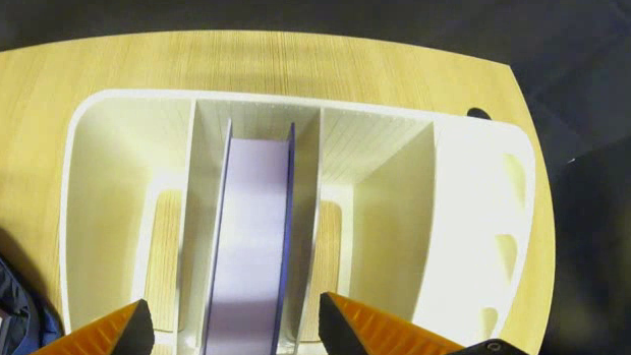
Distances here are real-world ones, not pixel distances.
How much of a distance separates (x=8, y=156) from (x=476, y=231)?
1.697 ft

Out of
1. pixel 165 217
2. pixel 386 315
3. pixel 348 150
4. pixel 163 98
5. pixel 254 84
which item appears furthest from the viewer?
pixel 254 84

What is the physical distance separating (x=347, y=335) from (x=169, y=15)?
423 mm

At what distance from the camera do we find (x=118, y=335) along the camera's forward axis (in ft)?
0.31

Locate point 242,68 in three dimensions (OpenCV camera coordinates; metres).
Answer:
(-0.086, -0.157, 0.384)

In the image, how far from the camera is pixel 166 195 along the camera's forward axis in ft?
1.03

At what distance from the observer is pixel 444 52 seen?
45.9cm

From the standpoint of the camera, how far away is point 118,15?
0.31m

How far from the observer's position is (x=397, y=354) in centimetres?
9.6

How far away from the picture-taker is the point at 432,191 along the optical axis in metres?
0.19

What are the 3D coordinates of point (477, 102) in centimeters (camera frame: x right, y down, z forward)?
(26.2, -12.4, 44.8)

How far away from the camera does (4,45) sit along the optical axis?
291 mm

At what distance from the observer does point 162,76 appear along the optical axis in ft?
1.18

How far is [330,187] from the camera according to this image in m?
0.35

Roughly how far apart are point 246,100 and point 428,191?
12.9 centimetres

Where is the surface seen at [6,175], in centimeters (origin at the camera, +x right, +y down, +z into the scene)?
(-39.1, 0.0, 27.7)

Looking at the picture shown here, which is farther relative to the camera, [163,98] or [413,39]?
[413,39]

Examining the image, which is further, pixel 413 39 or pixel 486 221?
pixel 413 39

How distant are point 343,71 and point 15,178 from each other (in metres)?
0.46

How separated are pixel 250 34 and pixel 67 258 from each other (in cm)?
38.1

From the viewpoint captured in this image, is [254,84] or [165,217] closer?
[165,217]

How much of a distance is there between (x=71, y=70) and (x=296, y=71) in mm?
317

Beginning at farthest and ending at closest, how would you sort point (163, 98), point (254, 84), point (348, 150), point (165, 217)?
point (254, 84) > point (165, 217) > point (348, 150) > point (163, 98)
